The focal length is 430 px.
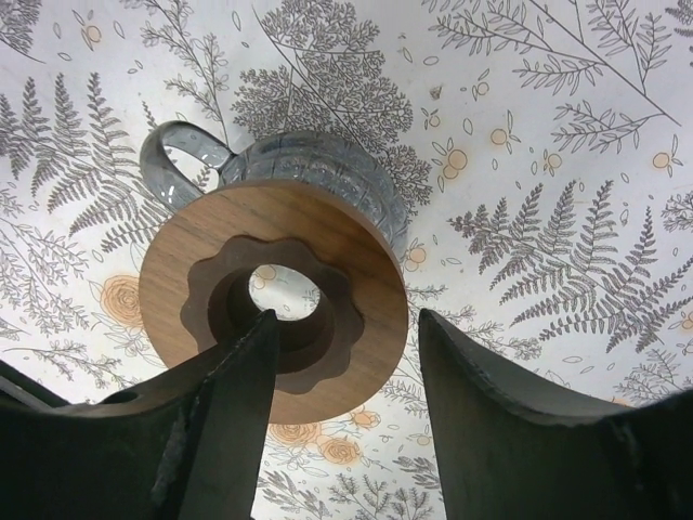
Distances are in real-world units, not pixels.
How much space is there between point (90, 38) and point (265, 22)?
9.4cm

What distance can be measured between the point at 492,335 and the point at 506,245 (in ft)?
0.20

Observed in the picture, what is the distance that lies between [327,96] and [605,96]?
0.14 m

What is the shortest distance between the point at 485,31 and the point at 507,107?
3.8 cm

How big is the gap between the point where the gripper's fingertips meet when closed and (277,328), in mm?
24

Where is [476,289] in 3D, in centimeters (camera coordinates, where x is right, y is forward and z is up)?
(7.8, 26.3, -1.6)

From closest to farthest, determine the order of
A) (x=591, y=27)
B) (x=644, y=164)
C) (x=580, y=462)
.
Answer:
(x=580, y=462) < (x=591, y=27) < (x=644, y=164)

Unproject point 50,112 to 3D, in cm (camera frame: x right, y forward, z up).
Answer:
(-16.9, 23.6, 8.6)

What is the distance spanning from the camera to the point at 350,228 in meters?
0.14

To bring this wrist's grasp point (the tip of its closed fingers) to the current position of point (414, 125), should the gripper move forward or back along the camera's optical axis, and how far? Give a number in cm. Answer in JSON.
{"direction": "forward", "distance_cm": 7.8}

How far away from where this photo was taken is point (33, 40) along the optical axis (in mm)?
222

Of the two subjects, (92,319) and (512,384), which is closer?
(512,384)

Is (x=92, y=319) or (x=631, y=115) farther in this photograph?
(x=92, y=319)

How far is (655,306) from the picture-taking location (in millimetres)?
260

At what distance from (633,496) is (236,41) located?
0.782 ft

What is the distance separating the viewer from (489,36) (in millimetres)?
208

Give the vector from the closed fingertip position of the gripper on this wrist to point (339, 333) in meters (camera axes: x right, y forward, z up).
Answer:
(-0.002, 0.005, -0.006)

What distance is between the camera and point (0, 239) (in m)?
0.27

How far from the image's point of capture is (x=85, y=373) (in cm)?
31.1

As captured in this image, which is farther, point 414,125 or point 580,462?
point 414,125

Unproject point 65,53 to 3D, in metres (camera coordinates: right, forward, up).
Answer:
(-0.152, 0.223, 0.112)

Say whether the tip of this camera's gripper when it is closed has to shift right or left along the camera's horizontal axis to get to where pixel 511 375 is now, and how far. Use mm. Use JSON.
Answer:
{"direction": "right", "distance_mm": 35}

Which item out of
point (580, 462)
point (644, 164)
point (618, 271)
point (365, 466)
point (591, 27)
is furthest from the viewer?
point (365, 466)

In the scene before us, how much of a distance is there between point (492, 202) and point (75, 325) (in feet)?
0.95

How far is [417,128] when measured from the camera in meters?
0.23

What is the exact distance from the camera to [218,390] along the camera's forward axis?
0.08 metres

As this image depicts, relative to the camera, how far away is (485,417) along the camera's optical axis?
0.08 m
